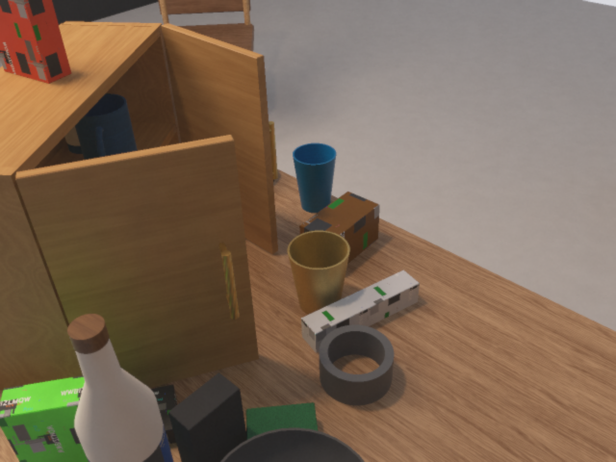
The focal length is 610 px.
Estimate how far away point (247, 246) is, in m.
1.075
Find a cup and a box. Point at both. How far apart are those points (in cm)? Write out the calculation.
Cup: at (315, 175), depth ≈ 109.0 cm
Box: at (361, 307), depth ≈ 88.8 cm
Difference in the image plane ≈ 22.0 cm
Depth difference = 109.0 − 88.8 = 20.2 cm
Total distance = √(difference in the image plane² + depth difference²) = √(22.0² + 20.2²) = 29.9 cm
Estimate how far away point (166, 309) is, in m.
0.758
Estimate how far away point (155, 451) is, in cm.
58.5
